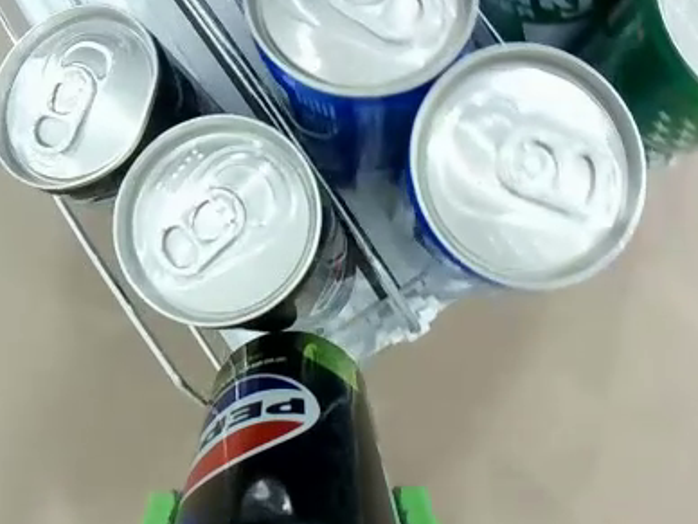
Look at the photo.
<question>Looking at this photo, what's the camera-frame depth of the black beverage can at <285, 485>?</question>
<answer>Roughly 0.112 m.</answer>
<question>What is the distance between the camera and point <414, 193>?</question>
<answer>I'd say 0.136 m.</answer>
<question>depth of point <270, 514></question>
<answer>Point <270, 514> sits about 0.104 m away.</answer>
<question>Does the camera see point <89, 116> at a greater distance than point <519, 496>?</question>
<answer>no</answer>
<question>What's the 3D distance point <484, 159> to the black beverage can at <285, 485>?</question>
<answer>I'd say 0.077 m.</answer>
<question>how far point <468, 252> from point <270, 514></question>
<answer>Roughly 0.068 m in a straight line.</answer>
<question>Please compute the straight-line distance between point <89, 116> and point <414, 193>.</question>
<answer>I'd say 0.086 m.</answer>
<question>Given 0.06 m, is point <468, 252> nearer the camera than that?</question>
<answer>no</answer>
